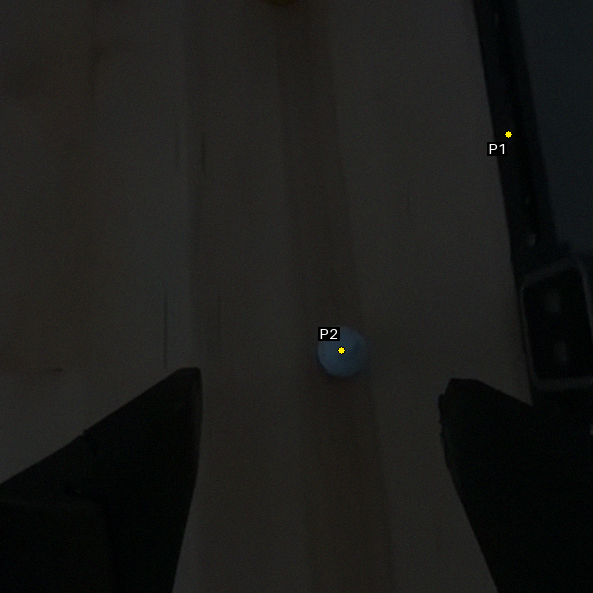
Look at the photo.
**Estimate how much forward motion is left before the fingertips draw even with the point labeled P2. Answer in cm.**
7.5 cm

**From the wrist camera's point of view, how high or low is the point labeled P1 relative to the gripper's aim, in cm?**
up by 4.5 cm

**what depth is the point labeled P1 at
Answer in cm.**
24.1 cm

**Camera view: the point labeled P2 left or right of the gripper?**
right

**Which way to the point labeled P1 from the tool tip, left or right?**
right

